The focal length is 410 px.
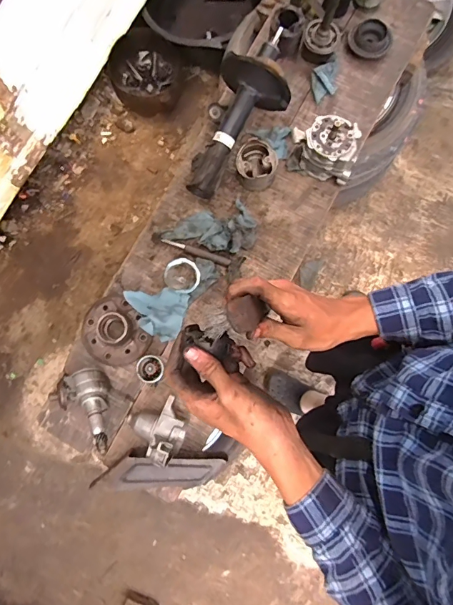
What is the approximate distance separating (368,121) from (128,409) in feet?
2.73

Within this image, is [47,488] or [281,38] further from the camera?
[47,488]

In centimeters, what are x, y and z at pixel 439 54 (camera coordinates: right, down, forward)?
(69.9, -81.4, 136.3)

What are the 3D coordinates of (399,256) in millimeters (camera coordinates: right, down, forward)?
(597, -160, 1434)

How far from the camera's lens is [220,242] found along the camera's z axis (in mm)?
869

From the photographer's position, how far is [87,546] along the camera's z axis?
4.075ft

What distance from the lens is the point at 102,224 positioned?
142.3cm

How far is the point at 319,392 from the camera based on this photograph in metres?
1.29

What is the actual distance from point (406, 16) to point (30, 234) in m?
1.27

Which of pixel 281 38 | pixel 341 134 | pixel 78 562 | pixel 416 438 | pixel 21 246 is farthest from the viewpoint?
pixel 21 246

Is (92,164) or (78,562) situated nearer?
(78,562)

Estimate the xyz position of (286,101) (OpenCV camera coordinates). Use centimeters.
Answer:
(12.7, -42.8, 88.1)

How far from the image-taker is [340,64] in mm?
948

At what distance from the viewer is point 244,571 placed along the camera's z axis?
1.23 meters

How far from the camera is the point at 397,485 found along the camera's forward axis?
374 mm

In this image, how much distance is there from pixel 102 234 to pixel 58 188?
0.731ft

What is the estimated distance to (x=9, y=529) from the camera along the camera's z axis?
50.02 inches

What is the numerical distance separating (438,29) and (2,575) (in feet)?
6.93

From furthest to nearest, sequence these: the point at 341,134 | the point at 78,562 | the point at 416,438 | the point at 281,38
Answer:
the point at 78,562
the point at 281,38
the point at 341,134
the point at 416,438

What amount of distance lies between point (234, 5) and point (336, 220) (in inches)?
35.89

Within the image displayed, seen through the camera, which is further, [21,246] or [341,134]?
[21,246]

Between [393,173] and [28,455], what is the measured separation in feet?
5.10

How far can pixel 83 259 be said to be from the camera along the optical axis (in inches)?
55.30
